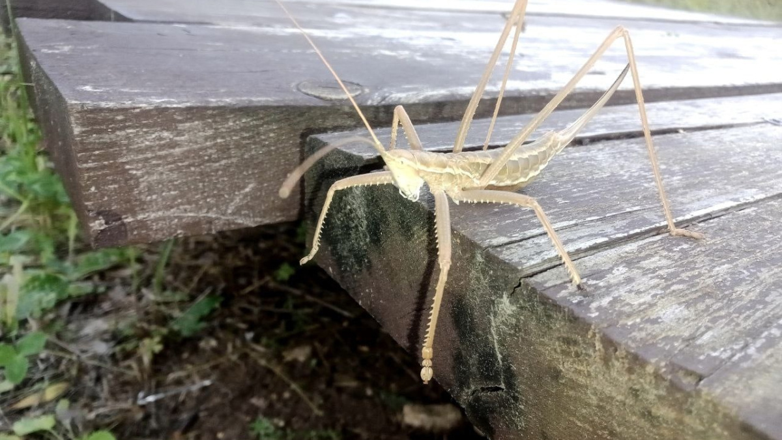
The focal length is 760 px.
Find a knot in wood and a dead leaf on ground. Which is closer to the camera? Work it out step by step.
Knot in wood: pixel (329, 89), depth ≈ 29.8 cm
Dead leaf on ground: pixel (42, 396), depth ≈ 34.7 cm
Depths: 29.8 < 34.7
Closer: knot in wood
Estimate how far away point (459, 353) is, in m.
0.220
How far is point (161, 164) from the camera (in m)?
0.260
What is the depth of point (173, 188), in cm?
26.5
